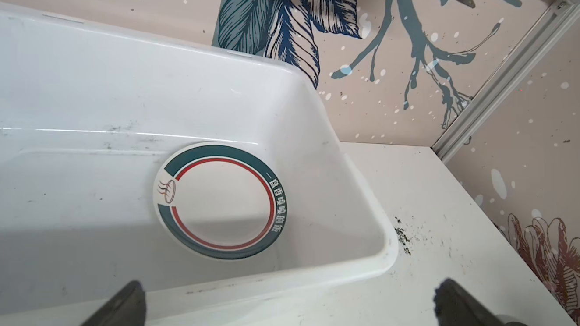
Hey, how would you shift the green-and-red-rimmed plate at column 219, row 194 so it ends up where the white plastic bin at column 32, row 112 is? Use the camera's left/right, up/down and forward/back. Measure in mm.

223 mm left; 105 mm up; 43 mm back

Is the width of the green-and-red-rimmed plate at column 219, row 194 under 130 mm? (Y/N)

N

